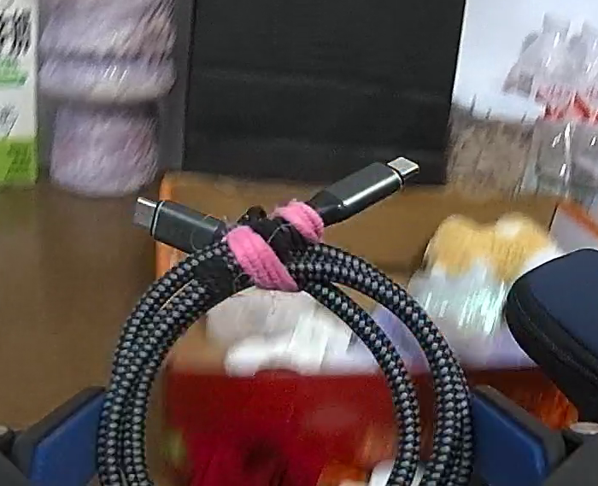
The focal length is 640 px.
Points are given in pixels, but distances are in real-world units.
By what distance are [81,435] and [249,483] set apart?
0.122m

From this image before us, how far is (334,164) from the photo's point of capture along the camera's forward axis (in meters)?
0.625

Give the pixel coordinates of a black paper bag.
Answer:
(331, 27)

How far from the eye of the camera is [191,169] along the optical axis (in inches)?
23.73

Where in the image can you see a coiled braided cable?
(449, 394)

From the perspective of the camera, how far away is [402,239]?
50.4 centimetres

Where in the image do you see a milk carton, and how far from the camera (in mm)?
(2, 70), 555 mm

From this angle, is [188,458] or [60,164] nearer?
[188,458]

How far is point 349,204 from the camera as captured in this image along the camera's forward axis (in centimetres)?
16.0

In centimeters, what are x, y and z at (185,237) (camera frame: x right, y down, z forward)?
(-2.8, -0.1, 15.9)

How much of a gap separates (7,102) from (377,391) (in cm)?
48.3

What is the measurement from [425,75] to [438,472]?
52.9cm

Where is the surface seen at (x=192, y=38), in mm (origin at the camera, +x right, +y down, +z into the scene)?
(-98, -188, 562)

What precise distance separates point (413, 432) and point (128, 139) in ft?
1.705

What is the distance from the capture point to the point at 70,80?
0.547 meters

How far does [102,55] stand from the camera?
538 mm

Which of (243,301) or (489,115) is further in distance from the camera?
(489,115)

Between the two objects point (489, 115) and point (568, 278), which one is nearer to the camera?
point (568, 278)

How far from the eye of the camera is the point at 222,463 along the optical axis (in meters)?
0.233

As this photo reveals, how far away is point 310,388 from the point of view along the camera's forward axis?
0.853 feet
